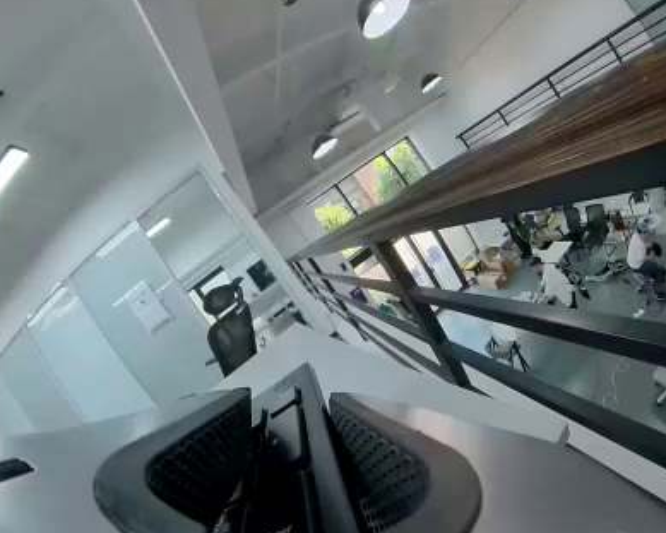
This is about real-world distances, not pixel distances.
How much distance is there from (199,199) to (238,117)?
1752 millimetres

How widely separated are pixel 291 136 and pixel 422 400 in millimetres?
5469

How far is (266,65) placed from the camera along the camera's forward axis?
2.804 meters

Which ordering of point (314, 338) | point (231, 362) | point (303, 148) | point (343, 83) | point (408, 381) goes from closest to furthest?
1. point (408, 381)
2. point (314, 338)
3. point (231, 362)
4. point (343, 83)
5. point (303, 148)

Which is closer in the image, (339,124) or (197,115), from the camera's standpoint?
(197,115)

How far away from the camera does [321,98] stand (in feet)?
14.353

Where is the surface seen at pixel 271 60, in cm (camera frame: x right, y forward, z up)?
(-71.7, 280.2, 271.1)

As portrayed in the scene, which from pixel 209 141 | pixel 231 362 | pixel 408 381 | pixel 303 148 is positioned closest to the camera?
pixel 408 381

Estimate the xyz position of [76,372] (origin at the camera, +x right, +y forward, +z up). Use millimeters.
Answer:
(-2770, 1888, -1205)

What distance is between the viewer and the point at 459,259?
20.291ft

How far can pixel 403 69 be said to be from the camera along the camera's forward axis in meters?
4.829

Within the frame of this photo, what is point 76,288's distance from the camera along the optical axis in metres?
1.918

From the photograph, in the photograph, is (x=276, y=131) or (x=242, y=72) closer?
(x=242, y=72)

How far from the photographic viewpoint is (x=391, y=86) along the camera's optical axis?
175.31 inches

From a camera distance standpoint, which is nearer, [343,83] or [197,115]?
[197,115]

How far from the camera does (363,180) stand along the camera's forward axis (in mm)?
5644

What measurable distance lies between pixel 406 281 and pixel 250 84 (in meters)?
3.593

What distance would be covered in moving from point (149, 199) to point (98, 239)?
714 mm

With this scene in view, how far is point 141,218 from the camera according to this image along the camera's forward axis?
217.8 cm

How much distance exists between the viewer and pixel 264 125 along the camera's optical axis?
3991 mm

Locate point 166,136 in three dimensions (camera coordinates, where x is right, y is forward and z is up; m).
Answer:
(-1.708, 2.206, 1.399)

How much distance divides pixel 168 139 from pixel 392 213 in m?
2.837

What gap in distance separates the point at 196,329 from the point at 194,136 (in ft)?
6.664
